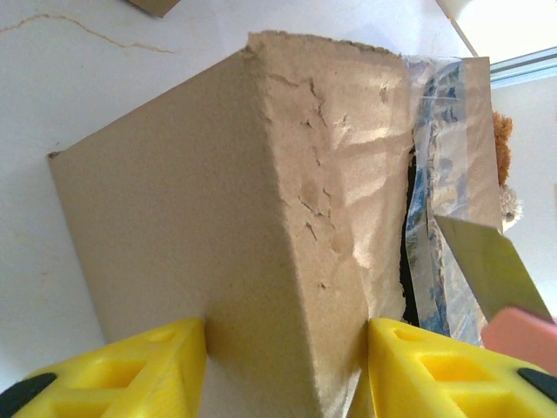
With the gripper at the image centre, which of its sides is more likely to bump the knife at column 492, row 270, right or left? Right
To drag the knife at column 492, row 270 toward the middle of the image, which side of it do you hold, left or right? Left
